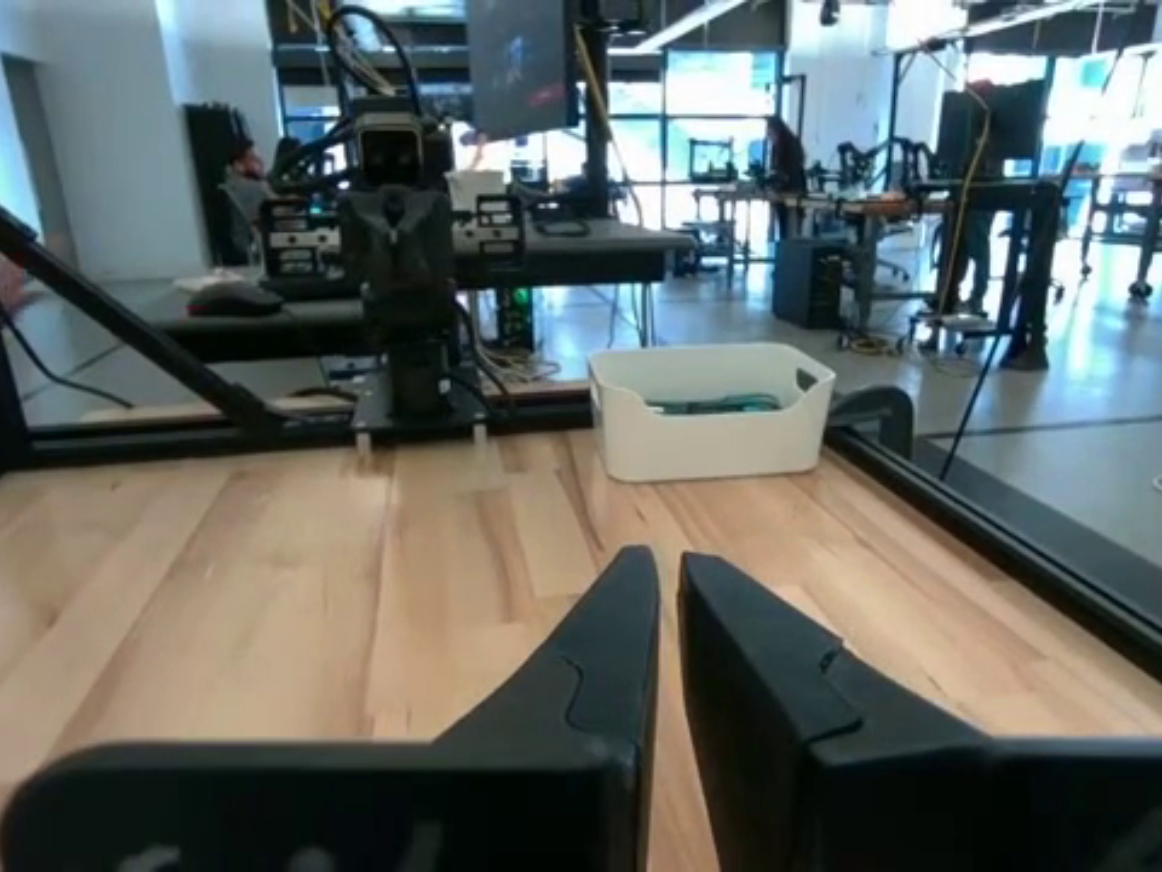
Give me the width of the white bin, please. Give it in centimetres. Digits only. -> 18.9
